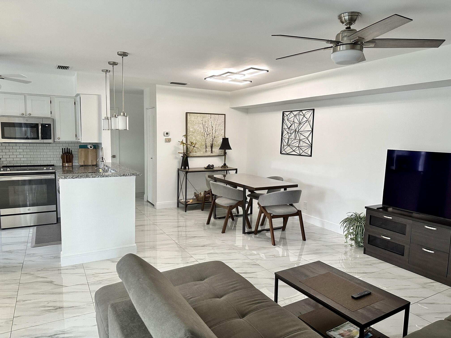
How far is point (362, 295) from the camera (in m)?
2.170
